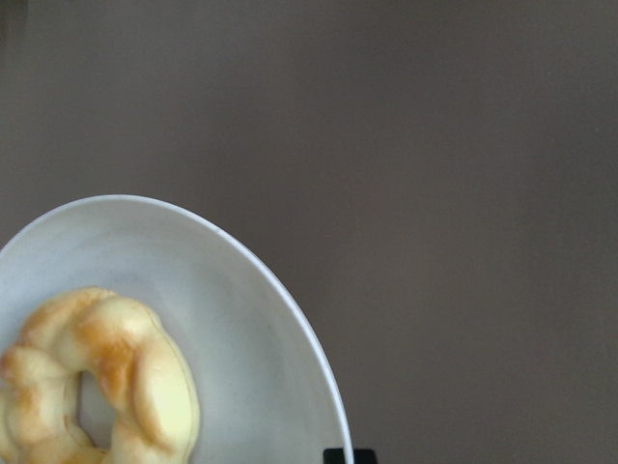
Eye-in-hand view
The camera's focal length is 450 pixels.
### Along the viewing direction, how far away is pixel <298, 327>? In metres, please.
Somewhere near 0.156 metres.

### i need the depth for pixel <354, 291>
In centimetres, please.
Estimated at 36.0 centimetres.

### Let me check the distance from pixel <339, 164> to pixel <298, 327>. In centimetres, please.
Around 23.6 centimetres, point to point.

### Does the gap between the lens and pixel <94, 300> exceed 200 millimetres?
No

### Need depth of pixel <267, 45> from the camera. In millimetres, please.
The camera is 416 millimetres from pixel <267, 45>.

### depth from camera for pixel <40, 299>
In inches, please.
Maybe 6.9 inches.

